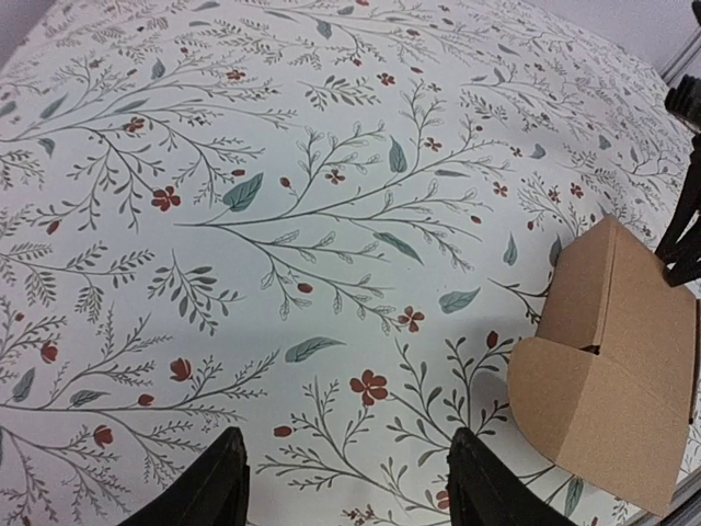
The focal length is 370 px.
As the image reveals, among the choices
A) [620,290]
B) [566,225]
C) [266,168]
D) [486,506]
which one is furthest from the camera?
[566,225]

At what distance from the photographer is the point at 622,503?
176 millimetres

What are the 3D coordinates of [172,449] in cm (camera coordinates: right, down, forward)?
(-8.6, 9.5, 15.4)

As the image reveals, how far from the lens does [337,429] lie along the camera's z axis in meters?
0.17

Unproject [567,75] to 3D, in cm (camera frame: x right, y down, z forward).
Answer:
(29.4, -24.2, 39.8)

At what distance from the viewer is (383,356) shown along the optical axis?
0.20 metres

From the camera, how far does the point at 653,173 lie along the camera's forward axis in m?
0.35

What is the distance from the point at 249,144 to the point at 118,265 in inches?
4.58

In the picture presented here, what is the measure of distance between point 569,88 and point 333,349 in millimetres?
430

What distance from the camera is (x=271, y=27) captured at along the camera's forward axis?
0.31 metres

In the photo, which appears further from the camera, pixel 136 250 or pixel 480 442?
pixel 136 250

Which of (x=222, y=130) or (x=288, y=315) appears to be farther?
(x=222, y=130)

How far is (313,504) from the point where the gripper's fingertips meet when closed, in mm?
96

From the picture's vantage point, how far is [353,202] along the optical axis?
0.771 feet

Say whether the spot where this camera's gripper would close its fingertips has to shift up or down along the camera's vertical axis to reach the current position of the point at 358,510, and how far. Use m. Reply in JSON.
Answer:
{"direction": "down", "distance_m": 0.075}

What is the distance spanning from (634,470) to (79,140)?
15.88 inches

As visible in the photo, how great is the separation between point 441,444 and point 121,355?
0.18 meters

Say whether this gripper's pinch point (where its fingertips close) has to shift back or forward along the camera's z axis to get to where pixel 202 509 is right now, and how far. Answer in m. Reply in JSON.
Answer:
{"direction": "back", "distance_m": 0.032}

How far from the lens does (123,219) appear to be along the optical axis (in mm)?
199

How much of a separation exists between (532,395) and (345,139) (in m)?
0.20

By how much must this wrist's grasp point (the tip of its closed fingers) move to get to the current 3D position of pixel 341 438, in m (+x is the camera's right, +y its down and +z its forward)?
(-0.003, 0.039, 0.081)

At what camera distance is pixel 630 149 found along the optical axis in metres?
0.36

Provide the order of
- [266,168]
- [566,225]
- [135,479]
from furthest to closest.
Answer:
1. [566,225]
2. [266,168]
3. [135,479]

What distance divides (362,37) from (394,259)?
239 millimetres

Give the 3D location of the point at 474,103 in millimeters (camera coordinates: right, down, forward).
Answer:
(117, -141, 310)

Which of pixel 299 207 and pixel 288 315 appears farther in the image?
pixel 299 207

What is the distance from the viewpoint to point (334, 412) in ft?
0.59
